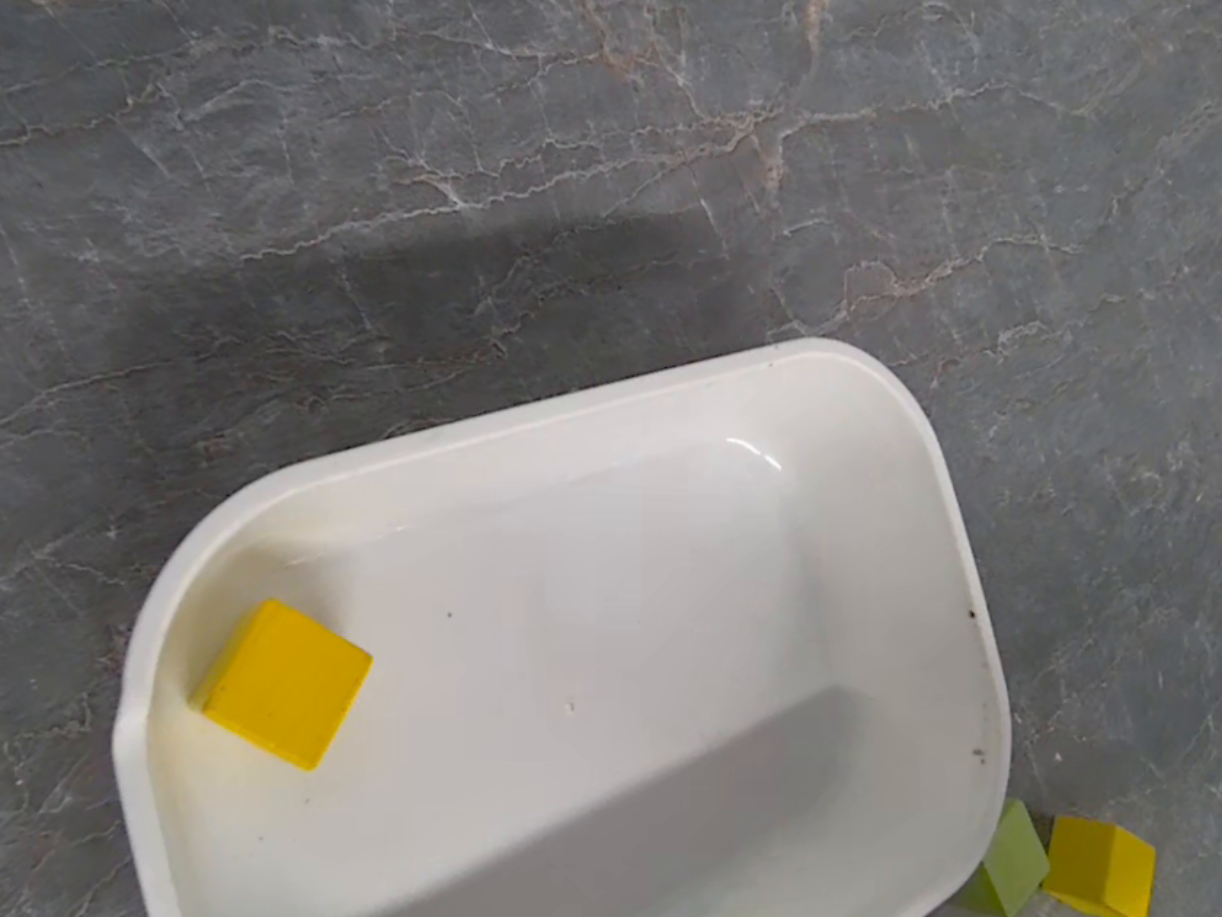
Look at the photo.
the depth at the white tray? 31.8 centimeters
Estimate the true distance between the white tray located at (665, 770) and the yellow block located at (287, 674). 13.1 centimeters
From this photo, how wide is the yellow block located at (287, 674)? 3.1 centimeters
